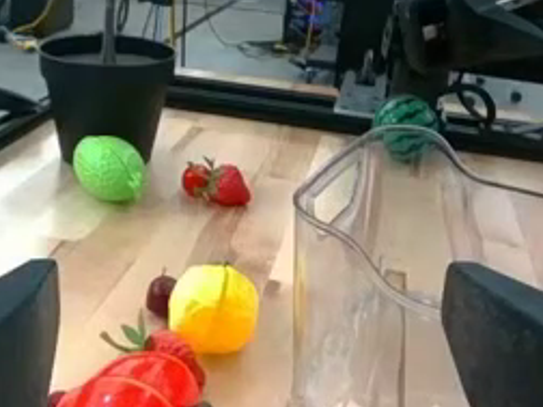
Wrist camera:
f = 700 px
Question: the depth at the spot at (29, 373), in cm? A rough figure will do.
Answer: Maybe 9 centimetres.

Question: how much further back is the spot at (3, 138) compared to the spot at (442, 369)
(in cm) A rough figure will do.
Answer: 26 centimetres farther.

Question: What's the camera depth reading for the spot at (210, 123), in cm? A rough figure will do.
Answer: Maybe 71 centimetres.

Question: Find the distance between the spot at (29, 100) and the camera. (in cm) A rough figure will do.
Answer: 67 centimetres from the camera.

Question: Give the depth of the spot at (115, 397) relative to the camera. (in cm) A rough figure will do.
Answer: I'd estimate 27 centimetres.

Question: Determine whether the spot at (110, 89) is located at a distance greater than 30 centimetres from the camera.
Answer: Yep

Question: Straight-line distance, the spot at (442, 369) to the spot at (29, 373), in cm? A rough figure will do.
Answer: Close to 29 centimetres.

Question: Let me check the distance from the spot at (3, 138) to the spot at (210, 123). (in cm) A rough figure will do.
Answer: I'd say 21 centimetres.

